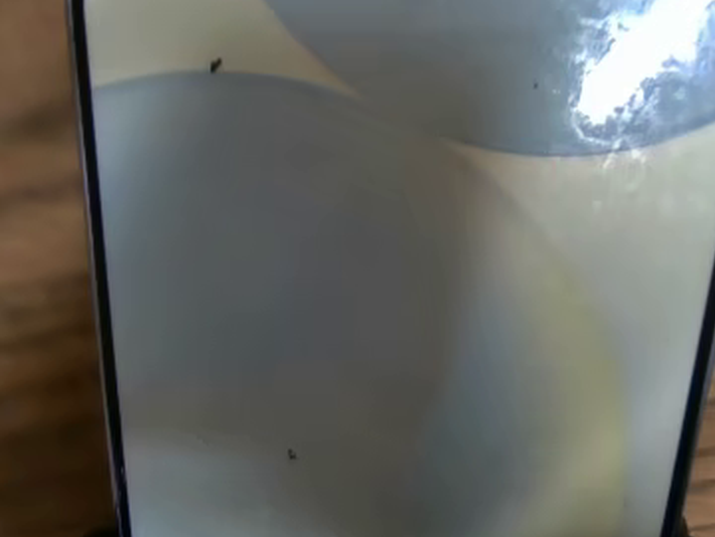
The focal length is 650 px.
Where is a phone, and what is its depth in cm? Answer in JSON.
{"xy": [416, 166], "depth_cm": 7.0}
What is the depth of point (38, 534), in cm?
9.7
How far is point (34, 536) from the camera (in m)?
0.097
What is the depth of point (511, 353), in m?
0.077
